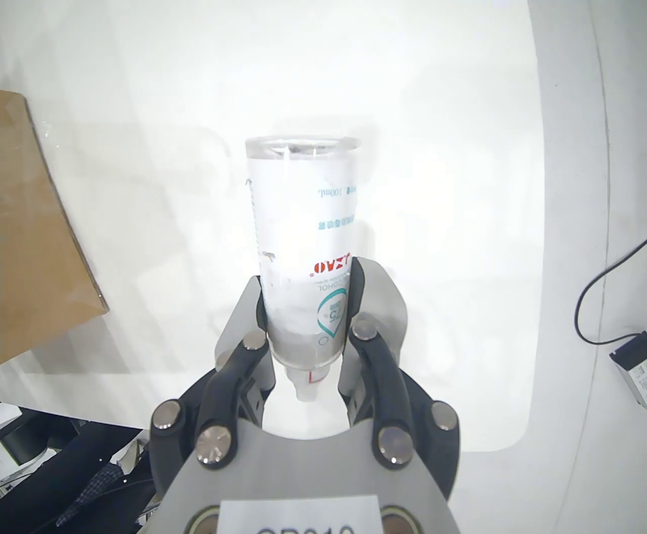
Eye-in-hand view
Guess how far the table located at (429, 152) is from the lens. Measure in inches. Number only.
5.8
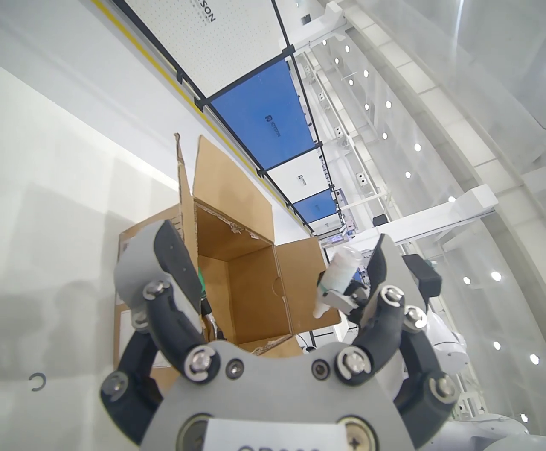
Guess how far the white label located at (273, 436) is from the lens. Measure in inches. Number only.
1.8
